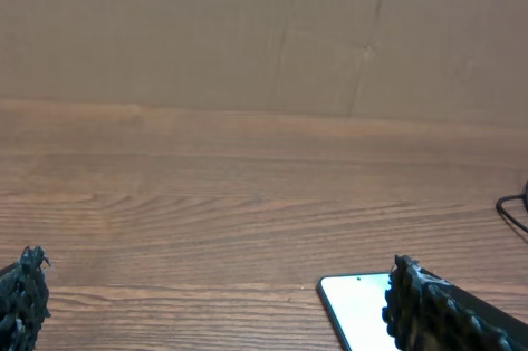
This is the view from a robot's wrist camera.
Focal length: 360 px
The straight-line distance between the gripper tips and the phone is 246 mm.
